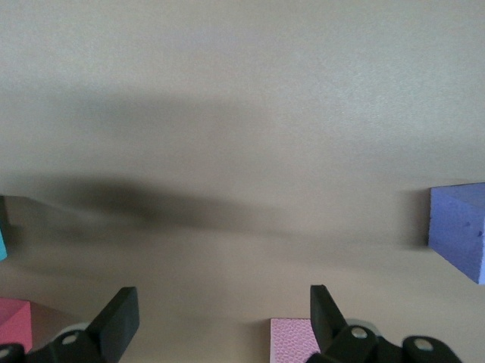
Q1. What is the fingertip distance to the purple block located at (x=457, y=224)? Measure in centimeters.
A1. 19.5 centimeters in a straight line.

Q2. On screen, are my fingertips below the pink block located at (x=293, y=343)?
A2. No.

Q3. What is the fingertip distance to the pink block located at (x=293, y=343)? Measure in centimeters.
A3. 14.8 centimeters in a straight line.

